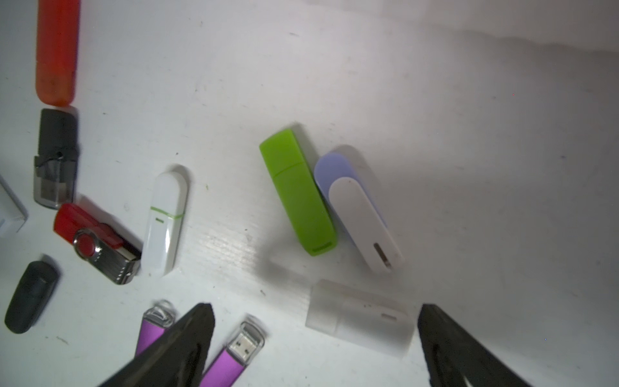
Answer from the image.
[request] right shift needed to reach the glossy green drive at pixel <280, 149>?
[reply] Nope.
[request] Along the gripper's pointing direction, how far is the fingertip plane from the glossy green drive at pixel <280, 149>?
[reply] 36 millimetres.
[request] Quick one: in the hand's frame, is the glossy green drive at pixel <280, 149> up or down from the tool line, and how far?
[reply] 60 millimetres up.
